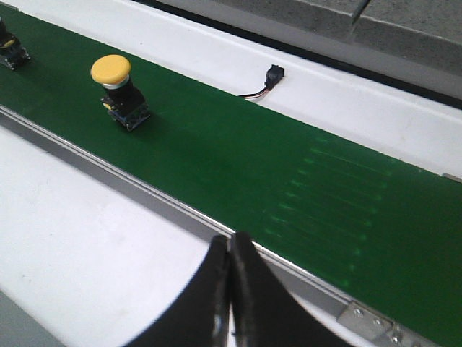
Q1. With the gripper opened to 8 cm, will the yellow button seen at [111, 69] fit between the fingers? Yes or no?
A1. Yes.

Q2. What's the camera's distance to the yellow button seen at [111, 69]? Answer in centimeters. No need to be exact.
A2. Depth: 34 cm.

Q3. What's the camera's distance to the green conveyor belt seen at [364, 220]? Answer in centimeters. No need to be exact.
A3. Roughly 32 cm.

